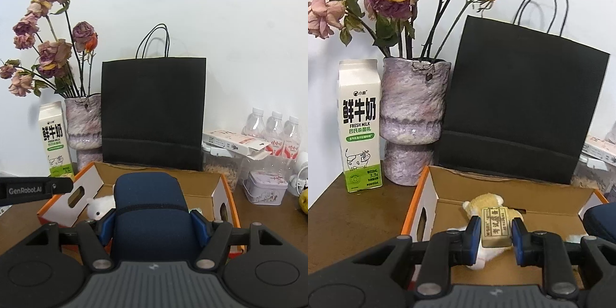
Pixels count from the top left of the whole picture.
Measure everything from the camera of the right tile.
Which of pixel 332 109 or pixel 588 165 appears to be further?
pixel 332 109

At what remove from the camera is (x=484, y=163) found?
0.411 metres

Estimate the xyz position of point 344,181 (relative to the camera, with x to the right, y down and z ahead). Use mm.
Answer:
(-245, 53, 425)

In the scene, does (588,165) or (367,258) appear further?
(588,165)

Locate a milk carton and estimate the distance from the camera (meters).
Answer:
[360, 126], 0.360 meters

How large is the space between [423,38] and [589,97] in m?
0.345

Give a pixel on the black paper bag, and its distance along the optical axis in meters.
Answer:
(523,99), 0.362 meters

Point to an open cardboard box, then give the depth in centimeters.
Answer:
(513,182), 38.9 centimeters

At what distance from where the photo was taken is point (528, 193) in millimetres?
398

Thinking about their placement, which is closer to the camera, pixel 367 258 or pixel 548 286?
pixel 548 286

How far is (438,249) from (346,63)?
36.5cm

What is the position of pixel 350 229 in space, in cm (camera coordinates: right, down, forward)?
(-17.9, 11.4, 31.4)

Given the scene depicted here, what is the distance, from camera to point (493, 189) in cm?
39.6

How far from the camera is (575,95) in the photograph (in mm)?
341

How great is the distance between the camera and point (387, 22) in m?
0.326

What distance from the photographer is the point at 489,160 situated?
0.408 metres

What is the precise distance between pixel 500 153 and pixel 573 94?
16.5cm

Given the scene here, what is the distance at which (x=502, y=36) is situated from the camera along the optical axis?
0.330 m

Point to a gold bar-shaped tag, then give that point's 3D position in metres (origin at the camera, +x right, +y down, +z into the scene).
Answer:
[495, 220], at (0.023, 0.046, 0.152)

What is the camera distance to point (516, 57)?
33.8 cm

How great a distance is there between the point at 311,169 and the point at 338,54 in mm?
353
